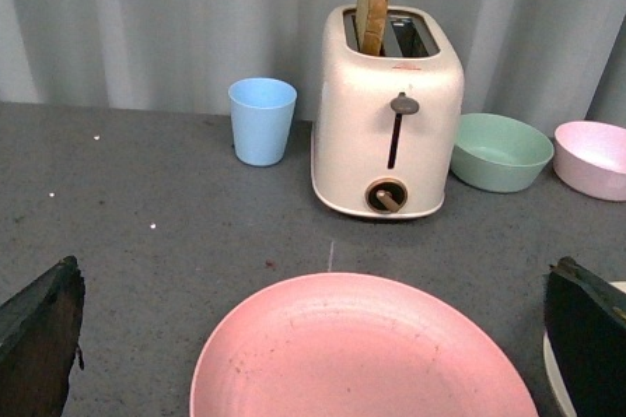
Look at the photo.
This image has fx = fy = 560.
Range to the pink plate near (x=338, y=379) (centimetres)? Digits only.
40.9

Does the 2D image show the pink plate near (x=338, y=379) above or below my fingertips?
below

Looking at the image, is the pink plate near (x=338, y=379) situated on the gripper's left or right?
right

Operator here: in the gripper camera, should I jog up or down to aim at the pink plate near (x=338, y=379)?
down

